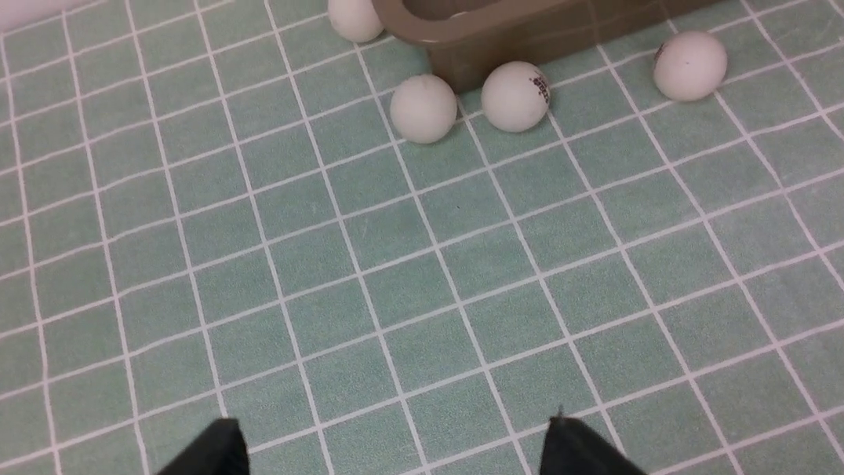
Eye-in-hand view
Work out how far the plain ball @ (692, 60) is from the camera's viewpoint. Use inches. Number only.
15.6
Before I do anything, I need to know how wide the plain ball @ (692, 60) is. Use inches. Number only.
1.5
